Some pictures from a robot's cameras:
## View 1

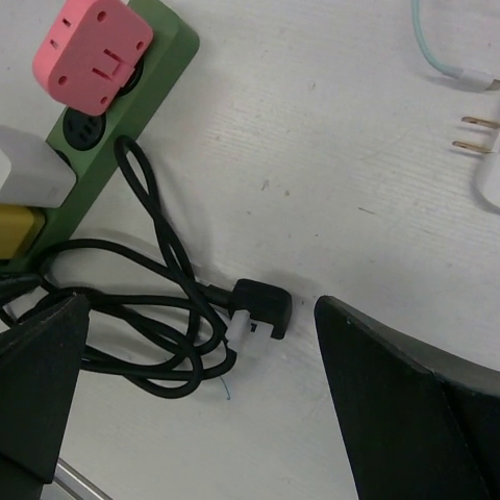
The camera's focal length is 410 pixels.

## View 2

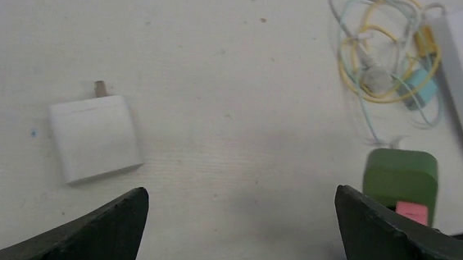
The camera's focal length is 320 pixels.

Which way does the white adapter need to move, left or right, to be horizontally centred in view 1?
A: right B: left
A
